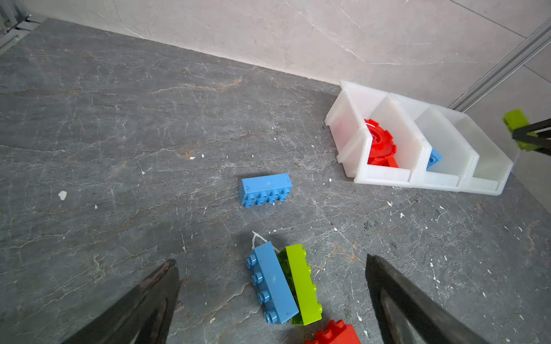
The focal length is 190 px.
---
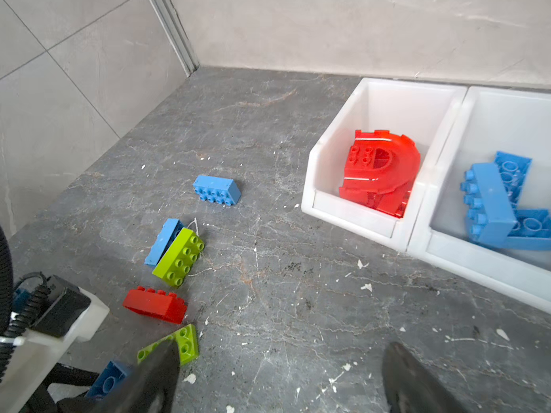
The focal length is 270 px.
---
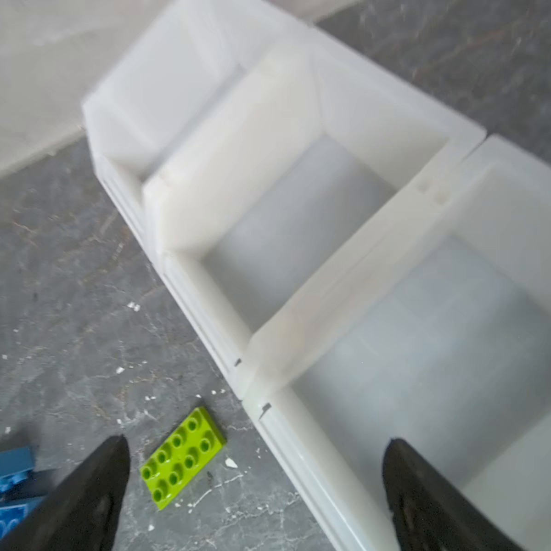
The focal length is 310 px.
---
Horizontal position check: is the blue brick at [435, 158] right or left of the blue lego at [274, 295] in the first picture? right
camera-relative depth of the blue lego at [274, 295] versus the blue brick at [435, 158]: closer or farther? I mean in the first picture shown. closer
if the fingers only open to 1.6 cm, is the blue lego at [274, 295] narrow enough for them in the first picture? no
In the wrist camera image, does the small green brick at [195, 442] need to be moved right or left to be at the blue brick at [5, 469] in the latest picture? left
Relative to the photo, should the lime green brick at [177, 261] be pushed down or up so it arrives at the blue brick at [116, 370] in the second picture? down
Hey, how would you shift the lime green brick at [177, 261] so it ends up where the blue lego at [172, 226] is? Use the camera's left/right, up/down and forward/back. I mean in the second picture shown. left 2.0 cm, then up 3.6 cm, then forward 3.3 cm
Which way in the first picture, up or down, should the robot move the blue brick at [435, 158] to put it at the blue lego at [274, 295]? down
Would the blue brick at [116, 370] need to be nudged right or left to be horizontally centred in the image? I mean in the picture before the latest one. right
